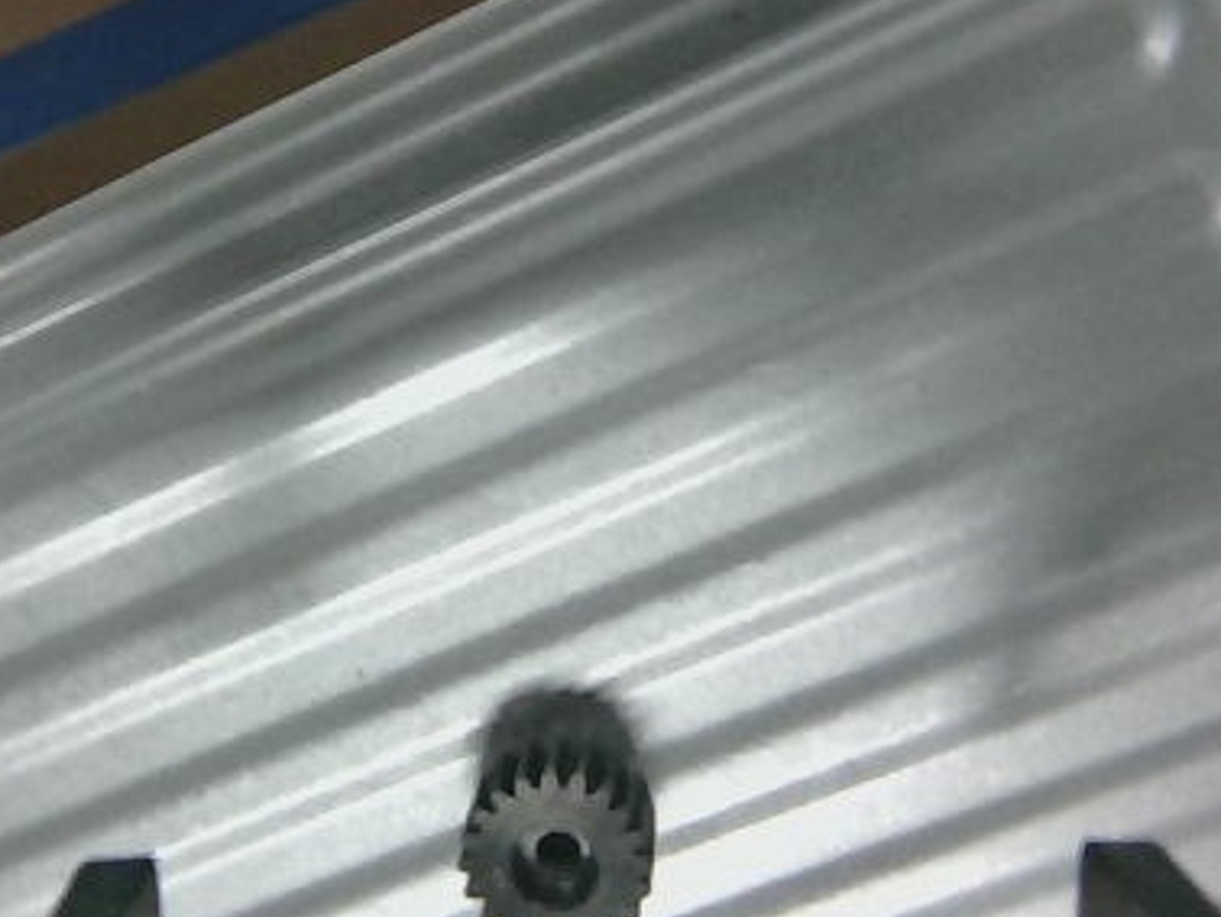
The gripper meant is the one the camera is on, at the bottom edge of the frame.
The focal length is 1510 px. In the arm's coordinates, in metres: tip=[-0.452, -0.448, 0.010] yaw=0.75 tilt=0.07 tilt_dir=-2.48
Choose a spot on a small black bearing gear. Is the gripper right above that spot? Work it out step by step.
Small black bearing gear: at (561, 831)
Going straight down, the gripper lands at: (609, 874)
Error right in the image ≈ -0.005 m
Error up in the image ≈ 0.003 m
Image right, in the arm's axes = (cos(yaw), sin(yaw)) = (cos(0.75), sin(0.75)) = (0.732, 0.682)
Image up, in the arm's axes = (-sin(yaw), cos(yaw)) = (-0.682, 0.732)
Move = error right × image right + error up × image up = -0.005 × (0.732, 0.682) + 0.003 × (-0.682, 0.732) = (-0.006, -0.001) m
Goal = tip + move = (-0.452, -0.448) + (-0.006, -0.001) = (-0.458, -0.449) m
Distance to move = √((-0.006)² + (-0.001)²) = 0.006 m
Lined up (within 0.02 m)? 0.006 < 0.02, so yes
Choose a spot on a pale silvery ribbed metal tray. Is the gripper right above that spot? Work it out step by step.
Pale silvery ribbed metal tray: at (914, 325)
Going straight down, the gripper lands at: (609, 874)
Error right in the image ≈ 0.034 m
Error up in the image ≈ 0.059 m
Image right, in the arm's axes = (cos(yaw), sin(yaw)) = (cos(0.75), sin(0.75)) = (0.732, 0.682)
Image up, in the arm's axes = (-sin(yaw), cos(yaw)) = (-0.682, 0.732)
Move = error right × image right + error up × image up = 0.034 × (0.732, 0.682) + 0.059 × (-0.682, 0.732) = (-0.015, 0.066) m
Goal = tip + move = (-0.452, -0.448) + (-0.015, 0.066) = (-0.467, -0.382) m
Distance to move = √((-0.015)² + 0.066²) = 0.068 m
Lined up (within 0.02 m)? 0.068 ≥ 0.02, so no
